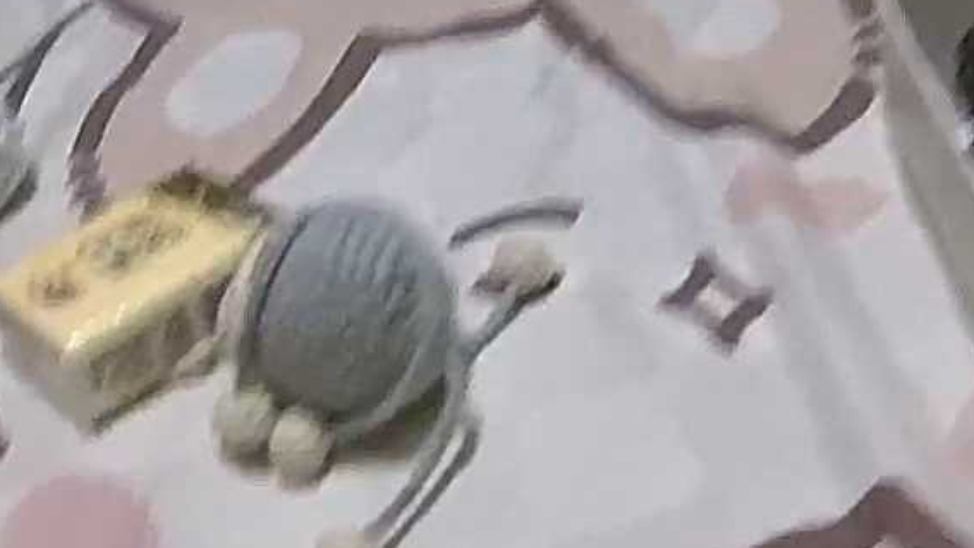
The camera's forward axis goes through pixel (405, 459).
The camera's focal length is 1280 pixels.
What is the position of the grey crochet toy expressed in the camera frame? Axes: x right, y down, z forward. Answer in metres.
(-0.013, -0.031, 0.273)
